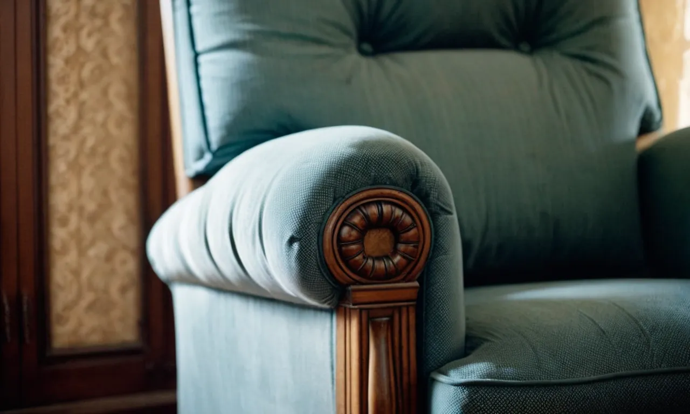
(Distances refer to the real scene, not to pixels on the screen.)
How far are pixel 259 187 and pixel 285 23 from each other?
429 millimetres

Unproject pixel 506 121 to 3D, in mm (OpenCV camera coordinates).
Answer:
(232, -123, 1021)

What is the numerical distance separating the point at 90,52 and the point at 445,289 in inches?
43.7

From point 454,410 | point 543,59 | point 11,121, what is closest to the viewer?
point 454,410

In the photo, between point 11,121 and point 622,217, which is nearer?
point 622,217

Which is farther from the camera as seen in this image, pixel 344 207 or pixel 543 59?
pixel 543 59

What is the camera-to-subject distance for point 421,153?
602 millimetres

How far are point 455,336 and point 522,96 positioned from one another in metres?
0.57

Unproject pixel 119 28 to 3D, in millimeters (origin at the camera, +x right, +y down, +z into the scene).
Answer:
(-462, -366, 1465)

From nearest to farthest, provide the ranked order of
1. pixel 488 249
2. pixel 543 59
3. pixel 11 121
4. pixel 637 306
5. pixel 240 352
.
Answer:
1. pixel 637 306
2. pixel 240 352
3. pixel 488 249
4. pixel 543 59
5. pixel 11 121

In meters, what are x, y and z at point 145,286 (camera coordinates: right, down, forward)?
(-0.41, 0.16, 1.47)

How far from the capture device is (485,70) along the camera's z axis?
1.06 m

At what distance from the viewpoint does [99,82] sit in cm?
145

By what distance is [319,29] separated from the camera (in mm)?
1001

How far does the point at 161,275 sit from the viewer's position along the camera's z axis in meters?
1.04

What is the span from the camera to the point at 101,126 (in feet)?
4.76

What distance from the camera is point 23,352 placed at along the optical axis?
1.36 m

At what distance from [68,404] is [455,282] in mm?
1080

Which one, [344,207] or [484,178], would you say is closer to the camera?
[344,207]

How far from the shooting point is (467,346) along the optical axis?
60 cm

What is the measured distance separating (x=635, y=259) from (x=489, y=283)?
218 mm

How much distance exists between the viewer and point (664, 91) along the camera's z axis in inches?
64.6

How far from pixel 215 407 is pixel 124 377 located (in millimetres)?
657
